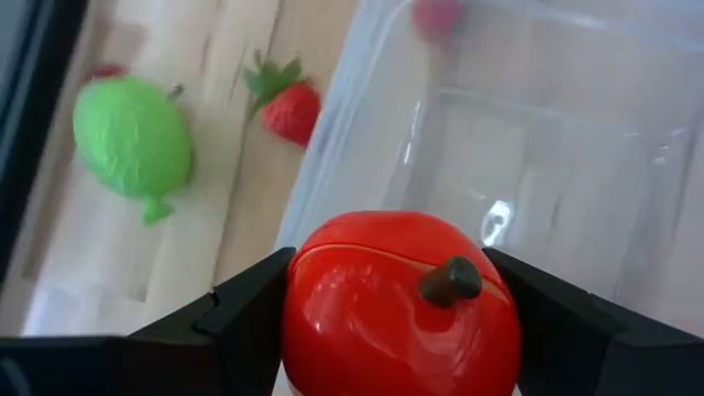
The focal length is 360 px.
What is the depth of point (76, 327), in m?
0.22
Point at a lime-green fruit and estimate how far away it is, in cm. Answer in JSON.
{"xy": [133, 139], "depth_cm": 17.6}
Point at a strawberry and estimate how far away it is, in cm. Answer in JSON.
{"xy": [287, 97], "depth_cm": 18.0}
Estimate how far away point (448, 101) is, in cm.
19.4
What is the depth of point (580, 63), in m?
0.19
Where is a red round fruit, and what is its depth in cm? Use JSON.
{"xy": [375, 342], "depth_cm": 6.9}
